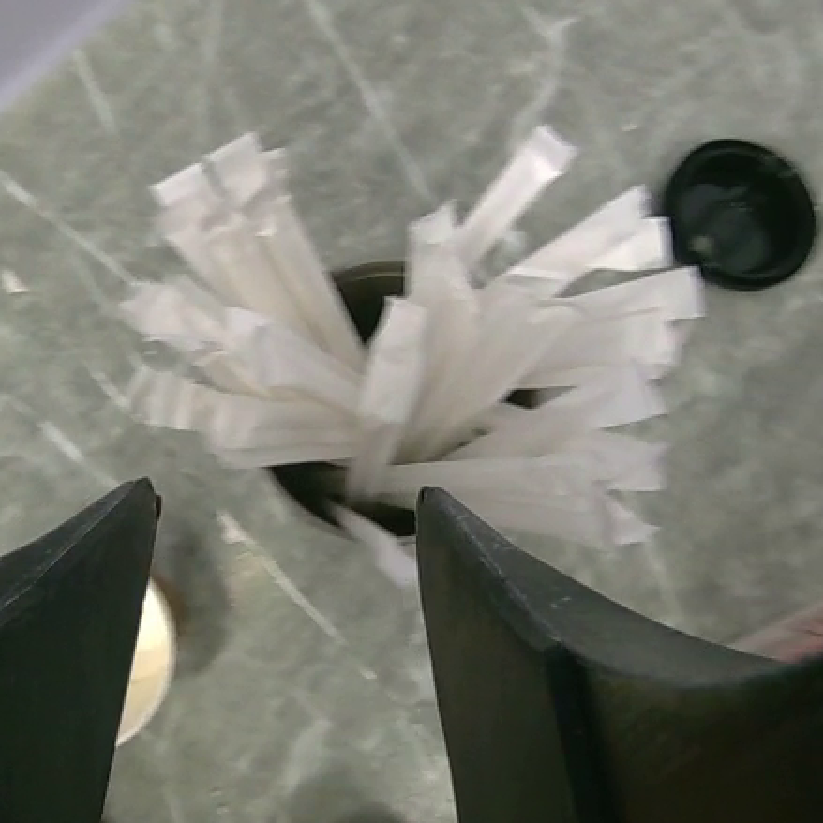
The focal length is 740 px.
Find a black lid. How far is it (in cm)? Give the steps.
Location: (737, 207)
Edge pixels: (673, 173), (806, 257)
Span in pixels = √((806 - 673)² + (257 - 173)²) = 157 px
True span ≈ 8.8 cm
Distance = focal length × true span / span in pixels = 740 × 8.8 / 157 = 41.5 cm
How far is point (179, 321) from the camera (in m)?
0.201
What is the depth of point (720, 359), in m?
0.418
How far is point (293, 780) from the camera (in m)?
0.387
